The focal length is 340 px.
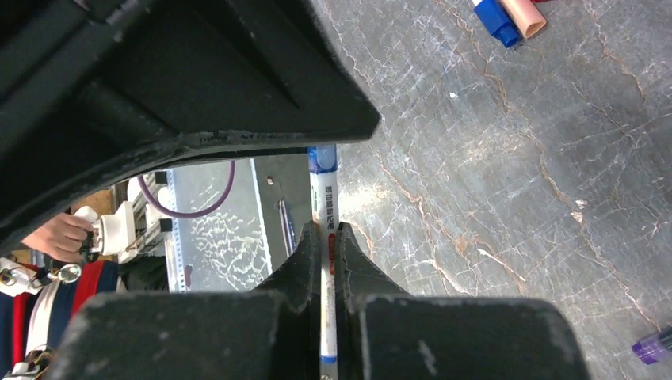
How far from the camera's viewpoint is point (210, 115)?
0.087 m

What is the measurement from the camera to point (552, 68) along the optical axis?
195 millimetres

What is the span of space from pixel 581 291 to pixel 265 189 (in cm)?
33.6

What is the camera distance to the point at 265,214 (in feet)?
1.425

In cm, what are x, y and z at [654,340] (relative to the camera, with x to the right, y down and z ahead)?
(15.1, 7.0, 16.0)

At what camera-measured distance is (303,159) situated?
37.5 centimetres

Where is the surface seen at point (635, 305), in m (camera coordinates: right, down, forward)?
(0.151, 0.057, 0.170)

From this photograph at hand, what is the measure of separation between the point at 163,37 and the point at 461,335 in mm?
87

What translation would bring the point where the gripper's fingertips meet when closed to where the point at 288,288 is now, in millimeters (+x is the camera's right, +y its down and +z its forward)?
(-9, 6, -70)

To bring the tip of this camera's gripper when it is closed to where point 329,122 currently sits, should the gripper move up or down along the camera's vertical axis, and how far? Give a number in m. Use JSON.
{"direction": "up", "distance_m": 0.039}

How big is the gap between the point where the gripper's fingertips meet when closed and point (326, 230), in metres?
0.022

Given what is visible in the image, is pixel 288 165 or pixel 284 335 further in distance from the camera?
pixel 288 165

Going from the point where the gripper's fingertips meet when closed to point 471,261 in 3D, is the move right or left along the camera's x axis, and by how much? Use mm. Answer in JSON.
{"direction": "right", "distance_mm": 95}

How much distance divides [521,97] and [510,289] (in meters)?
0.119

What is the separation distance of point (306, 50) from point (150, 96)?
49 mm

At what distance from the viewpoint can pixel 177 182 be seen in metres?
0.703

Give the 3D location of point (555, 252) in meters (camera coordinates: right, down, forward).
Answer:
(0.127, 0.035, 0.196)

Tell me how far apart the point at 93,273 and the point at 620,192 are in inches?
45.31

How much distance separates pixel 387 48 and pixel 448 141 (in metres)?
0.100

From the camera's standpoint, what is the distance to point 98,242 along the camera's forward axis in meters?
0.895

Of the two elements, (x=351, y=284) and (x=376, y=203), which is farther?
(x=376, y=203)

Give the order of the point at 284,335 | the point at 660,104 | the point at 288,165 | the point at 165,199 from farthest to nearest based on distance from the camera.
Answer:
the point at 165,199
the point at 288,165
the point at 660,104
the point at 284,335

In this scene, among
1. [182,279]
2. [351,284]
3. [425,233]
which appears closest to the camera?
[351,284]

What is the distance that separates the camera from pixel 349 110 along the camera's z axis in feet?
0.389

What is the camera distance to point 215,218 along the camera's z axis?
0.560 meters

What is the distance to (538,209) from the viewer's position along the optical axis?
0.663 ft

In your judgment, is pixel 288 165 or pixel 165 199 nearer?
pixel 288 165
